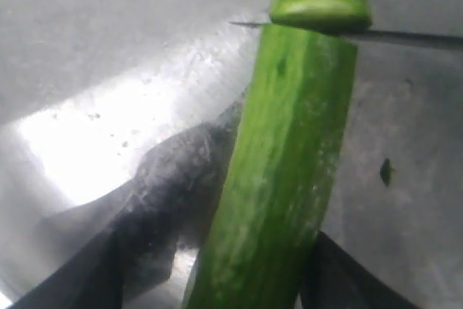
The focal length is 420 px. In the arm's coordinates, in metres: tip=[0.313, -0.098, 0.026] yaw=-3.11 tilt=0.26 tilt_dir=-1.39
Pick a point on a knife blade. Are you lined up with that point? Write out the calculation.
Knife blade: at (412, 38)
Where the gripper would land: (211, 261)
Offset right in the picture ≈ 0.056 m
Offset up in the picture ≈ 0.062 m
Picture right, in the arm's axes = (cos(yaw), sin(yaw)) = (cos(-3.11), sin(-3.11)) = (-1.000, -0.032)
Picture up, in the arm's axes = (-sin(yaw), cos(yaw)) = (0.032, -1.000)
Move = offset right × picture right + offset up × picture up = 0.056 × (-1.000, -0.032) + 0.062 × (0.032, -1.000) = (-0.054, -0.064) m
Target = tip + move = (0.313, -0.098) + (-0.054, -0.064) = (0.259, -0.162) m
Length of the move = √((-0.054)² + (-0.064)²) = 0.084 m
Lined up (within 0.02 m)? 0.084 ≥ 0.02, so no
